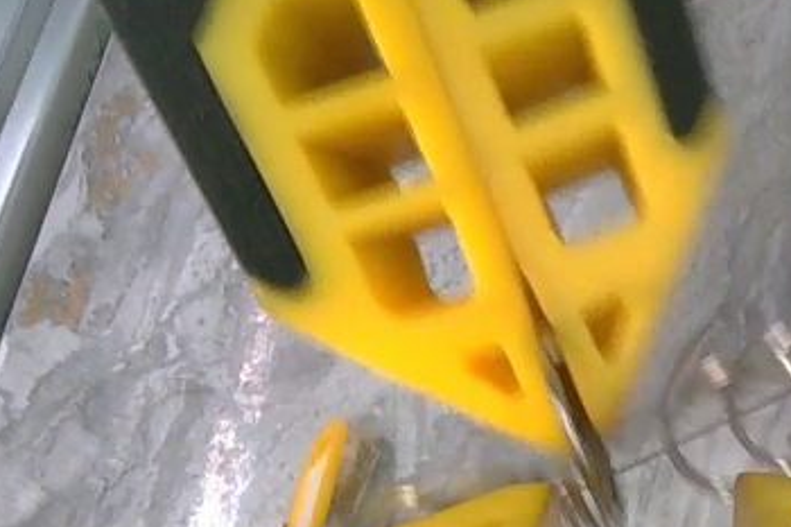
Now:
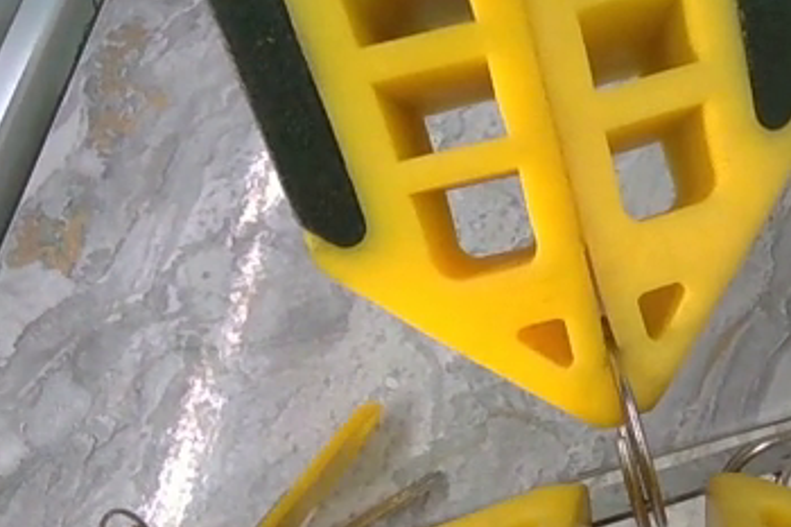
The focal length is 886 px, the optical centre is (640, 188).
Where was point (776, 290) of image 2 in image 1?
[734, 301]
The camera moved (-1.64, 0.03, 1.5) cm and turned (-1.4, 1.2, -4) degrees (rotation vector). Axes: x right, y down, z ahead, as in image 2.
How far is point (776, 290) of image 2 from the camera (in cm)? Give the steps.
In image 1: (734, 301)
Lens distortion: small
With the camera's turn undone = (734, 301) rotated by (1.4, -1.2, 4) degrees = (708, 284)
Shift in x = 708 − 776 = -68 px
Pixels from centre = 708 − 640 = 68 px
Depth = (focal length × move right − pixels from centre × move ahead) / shift = (886 × (-1.64) − 68 × 1.5) / (-68) = (-1453.04 − 102) / (-68) = -1555.04 / (-68) = 22.9 cm
